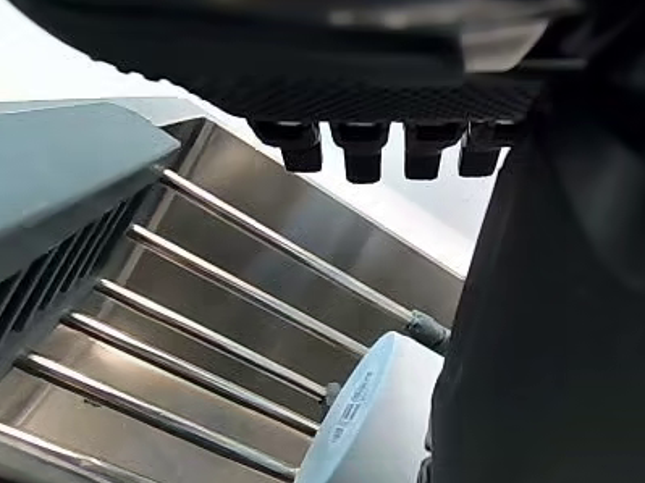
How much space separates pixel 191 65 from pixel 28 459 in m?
0.08

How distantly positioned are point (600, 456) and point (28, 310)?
6.05 inches

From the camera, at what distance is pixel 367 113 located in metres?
0.07

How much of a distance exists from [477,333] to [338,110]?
3.8cm

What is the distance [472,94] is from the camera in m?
0.06

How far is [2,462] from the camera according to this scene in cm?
8.9

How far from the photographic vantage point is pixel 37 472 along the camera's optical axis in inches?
3.72

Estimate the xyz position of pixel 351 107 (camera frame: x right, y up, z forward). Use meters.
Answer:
(0.004, 0.019, 0.070)

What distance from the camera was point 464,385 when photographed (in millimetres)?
59

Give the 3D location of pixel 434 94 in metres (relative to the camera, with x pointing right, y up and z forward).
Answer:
(0.015, 0.019, 0.061)

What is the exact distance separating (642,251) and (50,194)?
121 millimetres

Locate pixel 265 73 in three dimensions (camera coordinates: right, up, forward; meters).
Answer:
(-0.006, 0.020, 0.059)

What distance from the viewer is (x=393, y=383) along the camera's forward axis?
6.23 inches

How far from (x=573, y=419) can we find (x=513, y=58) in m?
0.04

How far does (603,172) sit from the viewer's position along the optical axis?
45mm

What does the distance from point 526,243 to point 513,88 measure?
0.02 m

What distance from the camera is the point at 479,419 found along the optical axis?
57 mm

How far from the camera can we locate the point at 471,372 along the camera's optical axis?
0.190 feet
